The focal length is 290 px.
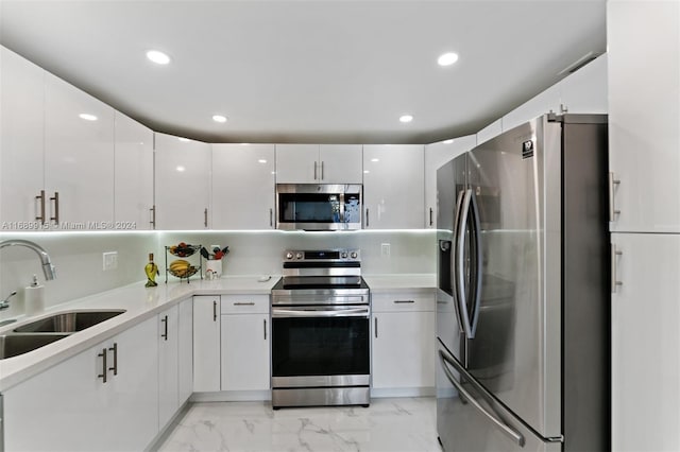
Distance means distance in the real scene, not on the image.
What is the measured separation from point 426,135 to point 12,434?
124 inches

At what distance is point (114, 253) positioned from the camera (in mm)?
2316

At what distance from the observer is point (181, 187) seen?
2525mm

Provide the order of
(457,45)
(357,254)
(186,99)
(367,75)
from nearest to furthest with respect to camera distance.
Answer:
1. (457,45)
2. (367,75)
3. (186,99)
4. (357,254)

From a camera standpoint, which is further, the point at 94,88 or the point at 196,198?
the point at 196,198

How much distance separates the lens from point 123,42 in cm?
140

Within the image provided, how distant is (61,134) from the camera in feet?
4.93

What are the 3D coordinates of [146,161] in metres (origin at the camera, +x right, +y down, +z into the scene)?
(-1.51, -0.50, 2.28)

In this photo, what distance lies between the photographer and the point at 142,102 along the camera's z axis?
6.77 feet

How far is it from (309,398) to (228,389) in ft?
2.15

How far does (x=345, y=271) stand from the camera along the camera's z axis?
9.38ft

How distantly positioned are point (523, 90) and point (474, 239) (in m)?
1.21

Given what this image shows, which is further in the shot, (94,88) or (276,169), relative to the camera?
(276,169)

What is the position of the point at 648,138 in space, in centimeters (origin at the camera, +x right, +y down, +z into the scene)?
(90, -26, 85)

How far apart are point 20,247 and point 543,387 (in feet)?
8.47

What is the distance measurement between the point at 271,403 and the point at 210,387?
50 cm

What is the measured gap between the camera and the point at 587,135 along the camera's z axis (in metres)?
1.05

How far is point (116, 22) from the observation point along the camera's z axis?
4.16 feet

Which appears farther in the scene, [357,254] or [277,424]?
[357,254]

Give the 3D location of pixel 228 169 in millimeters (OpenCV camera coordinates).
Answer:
(-1025, -525, 2697)

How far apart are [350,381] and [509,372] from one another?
145cm

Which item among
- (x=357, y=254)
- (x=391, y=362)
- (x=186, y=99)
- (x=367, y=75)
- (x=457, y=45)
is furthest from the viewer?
(x=357, y=254)

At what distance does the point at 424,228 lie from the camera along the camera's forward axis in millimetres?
2748
